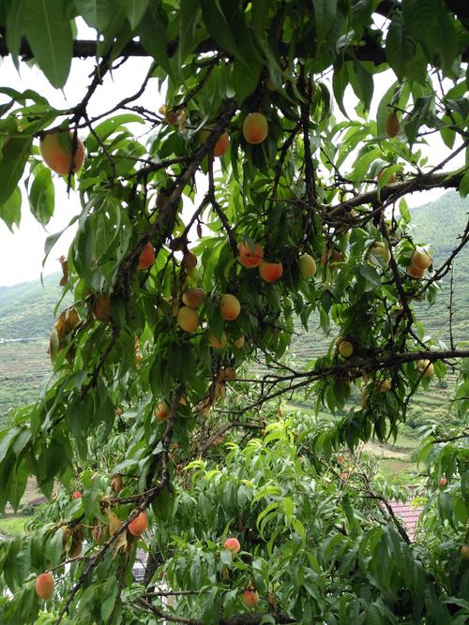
Teleop here, how wide is the green leaf located at [399, 45] so I can set the jaws? Tell me briefly. -> Best guess: 0.035m.
I'm wondering how far the green leaf located at [399, 45] is from the ripe peach located at [61, 152]. Answer in a sentence. -> It's about 0.460m.
How much jaw opening does the ripe peach located at [61, 152] require? Tell me briefly. -> Roughly 0.066m.
